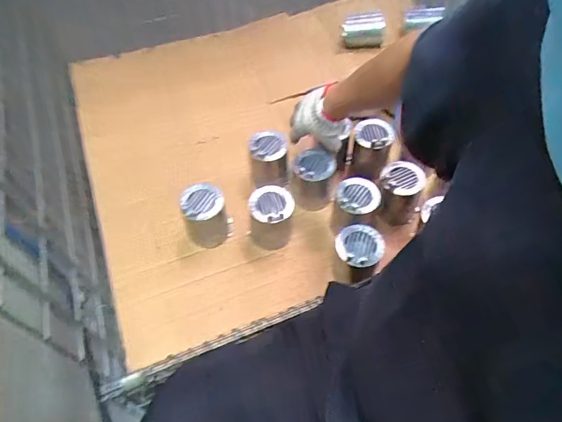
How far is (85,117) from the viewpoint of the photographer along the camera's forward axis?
1.039m

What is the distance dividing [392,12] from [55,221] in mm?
1094

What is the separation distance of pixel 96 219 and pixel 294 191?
0.422 metres

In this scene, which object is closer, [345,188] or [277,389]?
[277,389]

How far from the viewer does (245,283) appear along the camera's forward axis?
826mm

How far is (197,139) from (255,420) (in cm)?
71.4

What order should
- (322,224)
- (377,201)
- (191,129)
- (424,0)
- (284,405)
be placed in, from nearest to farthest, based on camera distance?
(284,405) < (377,201) < (322,224) < (191,129) < (424,0)

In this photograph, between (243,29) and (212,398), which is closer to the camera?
(212,398)

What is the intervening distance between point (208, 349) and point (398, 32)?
1.111 meters

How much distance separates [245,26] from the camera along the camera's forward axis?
127.8cm

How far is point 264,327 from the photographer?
2.259ft

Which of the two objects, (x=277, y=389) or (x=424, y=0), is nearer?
(x=277, y=389)

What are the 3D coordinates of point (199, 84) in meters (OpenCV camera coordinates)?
(-0.205, -0.319, 1.025)

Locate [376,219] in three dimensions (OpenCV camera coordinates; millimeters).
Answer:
(208, 19, 887)

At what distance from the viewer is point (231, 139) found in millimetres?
1080

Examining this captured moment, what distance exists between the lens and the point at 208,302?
79.7 centimetres

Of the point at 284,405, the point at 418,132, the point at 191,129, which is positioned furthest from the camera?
the point at 191,129

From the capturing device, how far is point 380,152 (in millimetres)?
946

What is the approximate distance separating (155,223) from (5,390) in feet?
1.322

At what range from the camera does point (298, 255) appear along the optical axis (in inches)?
33.73

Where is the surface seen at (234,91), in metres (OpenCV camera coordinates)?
(-0.126, -0.323, 1.102)

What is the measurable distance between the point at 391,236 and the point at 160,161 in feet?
1.954

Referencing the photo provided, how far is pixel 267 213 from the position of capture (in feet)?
2.582
